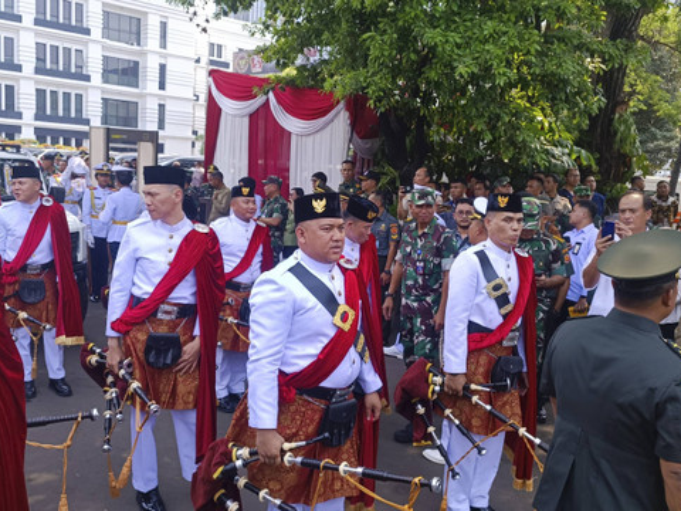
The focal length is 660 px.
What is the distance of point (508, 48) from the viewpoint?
854cm

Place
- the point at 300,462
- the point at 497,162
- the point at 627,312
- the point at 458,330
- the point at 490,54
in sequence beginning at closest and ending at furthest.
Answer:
the point at 627,312 → the point at 300,462 → the point at 458,330 → the point at 490,54 → the point at 497,162

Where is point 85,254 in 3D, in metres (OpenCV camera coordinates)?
(-3.58, -0.01, 9.33)

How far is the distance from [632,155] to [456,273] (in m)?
10.8

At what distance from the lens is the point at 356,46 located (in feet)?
31.3

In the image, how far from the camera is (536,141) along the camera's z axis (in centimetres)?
1031

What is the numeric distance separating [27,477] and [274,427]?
2700 mm

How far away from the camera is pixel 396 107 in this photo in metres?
10.8

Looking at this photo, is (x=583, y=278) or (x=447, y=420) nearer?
(x=447, y=420)

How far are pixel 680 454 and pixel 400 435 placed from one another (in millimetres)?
3885

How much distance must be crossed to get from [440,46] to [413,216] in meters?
2.79

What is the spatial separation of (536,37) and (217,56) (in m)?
56.1

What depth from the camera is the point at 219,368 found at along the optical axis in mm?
6556

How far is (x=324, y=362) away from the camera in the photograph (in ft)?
10.6

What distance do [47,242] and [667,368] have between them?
231 inches

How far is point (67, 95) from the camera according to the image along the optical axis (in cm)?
4936

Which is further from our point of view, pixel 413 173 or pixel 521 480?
pixel 413 173

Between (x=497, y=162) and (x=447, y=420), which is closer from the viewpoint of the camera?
(x=447, y=420)

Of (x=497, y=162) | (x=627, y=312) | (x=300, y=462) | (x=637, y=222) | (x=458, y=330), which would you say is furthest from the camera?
(x=497, y=162)

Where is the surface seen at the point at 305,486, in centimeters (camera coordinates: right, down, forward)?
(-18, 117, 337)

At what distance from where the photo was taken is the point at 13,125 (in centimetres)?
4701

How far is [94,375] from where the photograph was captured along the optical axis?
14.8 feet

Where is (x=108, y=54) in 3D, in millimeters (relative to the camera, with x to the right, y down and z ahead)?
(-18225, -15772, 52087)
